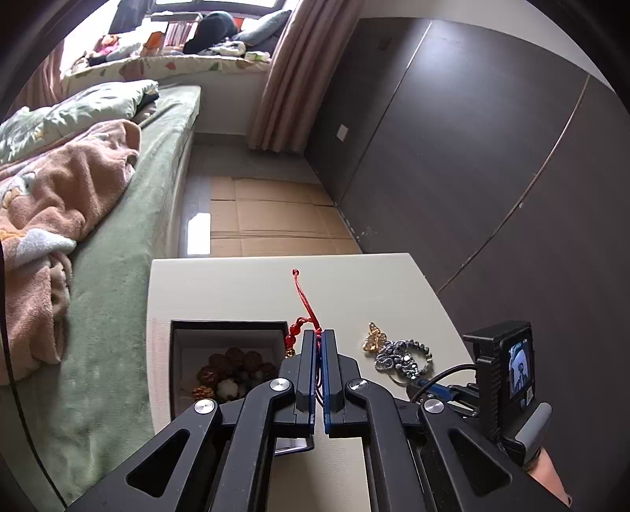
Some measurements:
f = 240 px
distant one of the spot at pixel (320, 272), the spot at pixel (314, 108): the spot at pixel (314, 108)
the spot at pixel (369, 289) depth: 35.3 cm
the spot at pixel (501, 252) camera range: 54.1 cm
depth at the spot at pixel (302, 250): 100.9 cm
